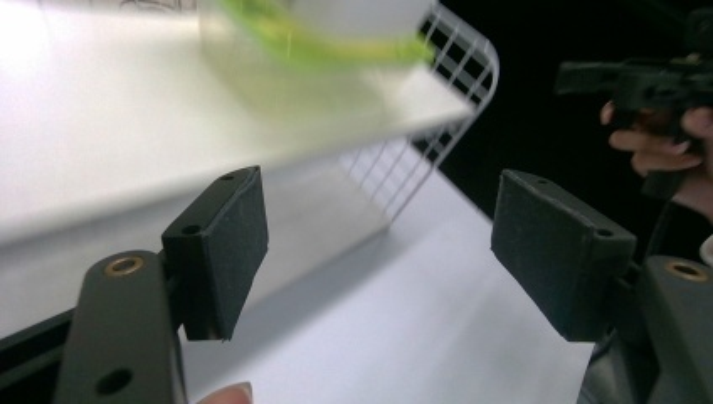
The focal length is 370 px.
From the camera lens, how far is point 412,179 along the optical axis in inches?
23.68

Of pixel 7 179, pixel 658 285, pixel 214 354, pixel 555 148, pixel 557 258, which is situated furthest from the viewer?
pixel 555 148

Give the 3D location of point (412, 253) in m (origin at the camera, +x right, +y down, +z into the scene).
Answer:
(0.075, 0.068, 0.489)

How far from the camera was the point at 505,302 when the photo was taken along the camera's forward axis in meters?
0.502

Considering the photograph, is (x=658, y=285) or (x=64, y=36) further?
(x=64, y=36)

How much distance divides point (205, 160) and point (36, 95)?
0.075 m

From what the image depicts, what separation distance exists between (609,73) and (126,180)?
351mm

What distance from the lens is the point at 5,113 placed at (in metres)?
0.146

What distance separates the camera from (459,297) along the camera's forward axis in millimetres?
472

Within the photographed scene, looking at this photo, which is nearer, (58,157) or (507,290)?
(58,157)

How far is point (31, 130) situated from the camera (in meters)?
0.146

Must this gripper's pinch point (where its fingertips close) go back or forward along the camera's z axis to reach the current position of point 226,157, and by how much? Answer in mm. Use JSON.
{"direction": "forward", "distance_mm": 73}

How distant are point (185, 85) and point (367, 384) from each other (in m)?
0.297

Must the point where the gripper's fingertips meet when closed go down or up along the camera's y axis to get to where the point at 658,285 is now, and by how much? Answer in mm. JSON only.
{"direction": "down", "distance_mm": 19}

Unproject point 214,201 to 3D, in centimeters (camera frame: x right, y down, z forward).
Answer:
(-3.1, 0.0, 7.8)

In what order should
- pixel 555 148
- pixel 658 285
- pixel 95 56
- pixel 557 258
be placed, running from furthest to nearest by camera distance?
pixel 555 148
pixel 95 56
pixel 557 258
pixel 658 285

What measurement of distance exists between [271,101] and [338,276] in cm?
24.6

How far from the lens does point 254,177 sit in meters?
0.095

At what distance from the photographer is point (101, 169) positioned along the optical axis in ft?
0.485

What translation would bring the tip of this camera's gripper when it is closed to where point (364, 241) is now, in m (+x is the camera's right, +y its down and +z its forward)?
(0.005, 0.055, 0.358)

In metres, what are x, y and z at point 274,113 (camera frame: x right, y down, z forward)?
(-0.049, -0.053, 0.220)

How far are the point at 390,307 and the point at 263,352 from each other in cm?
15.4

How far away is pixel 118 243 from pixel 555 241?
1.138ft

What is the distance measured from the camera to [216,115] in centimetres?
19.8

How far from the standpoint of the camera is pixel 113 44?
200mm

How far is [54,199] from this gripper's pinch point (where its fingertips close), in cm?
11.7
